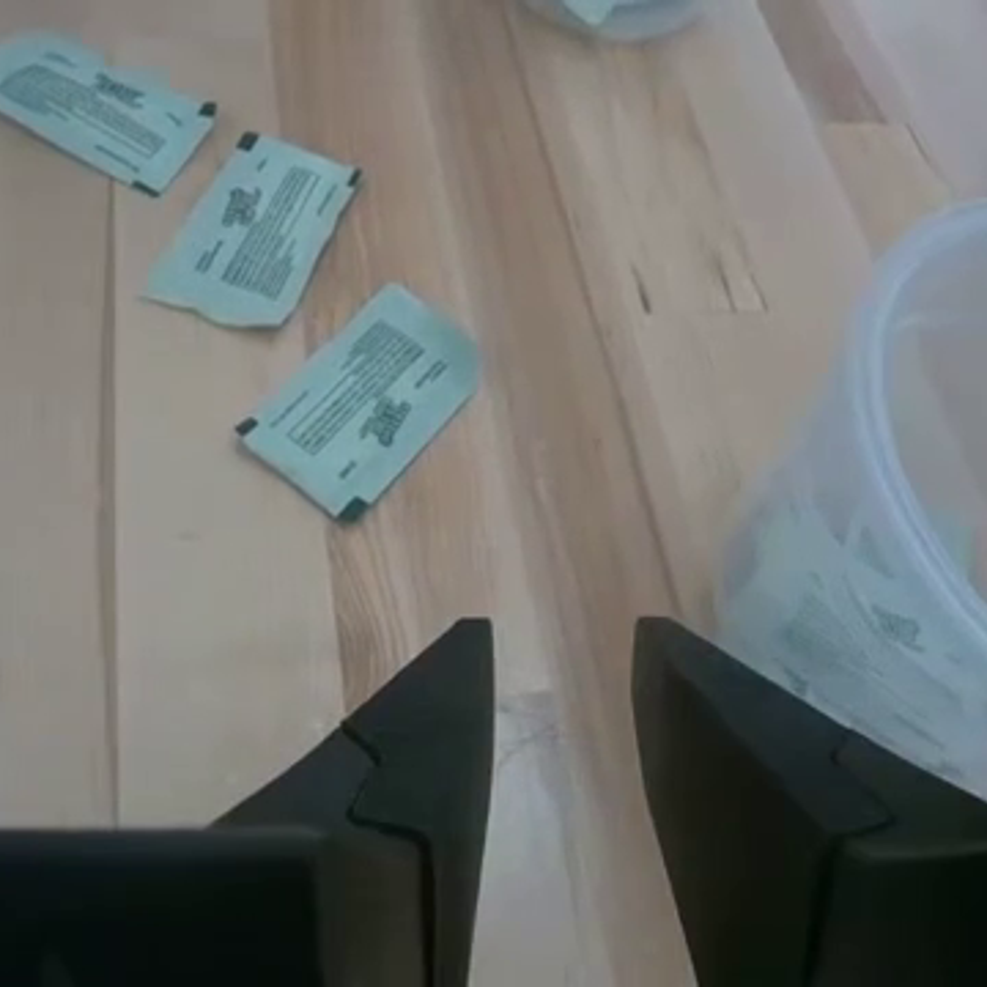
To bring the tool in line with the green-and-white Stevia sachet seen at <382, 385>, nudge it left.
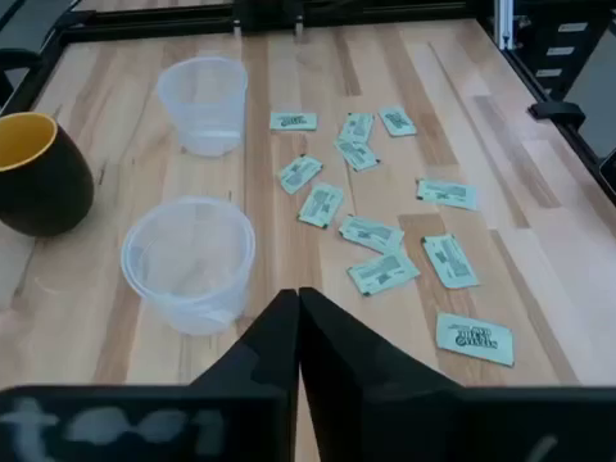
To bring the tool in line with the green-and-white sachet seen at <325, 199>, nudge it right.
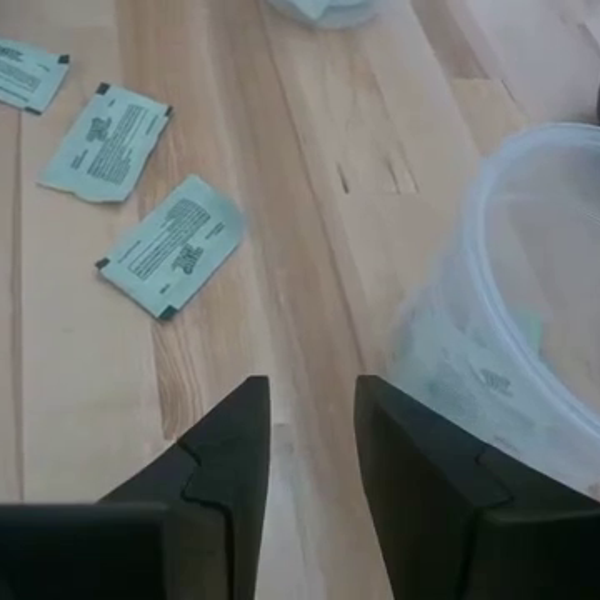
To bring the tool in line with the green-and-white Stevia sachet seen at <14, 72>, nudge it left.
